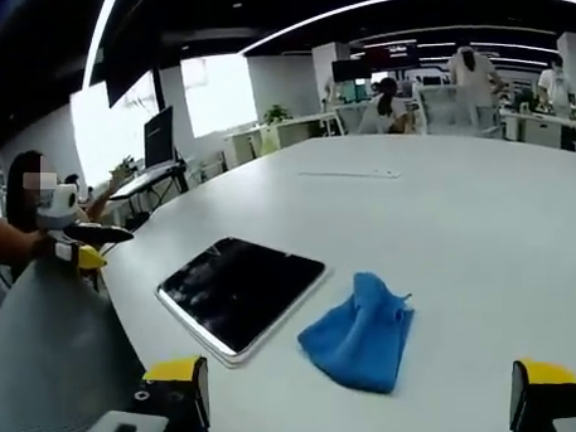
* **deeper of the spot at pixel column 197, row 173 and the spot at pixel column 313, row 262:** spot at pixel column 197, row 173
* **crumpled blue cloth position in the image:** column 359, row 333
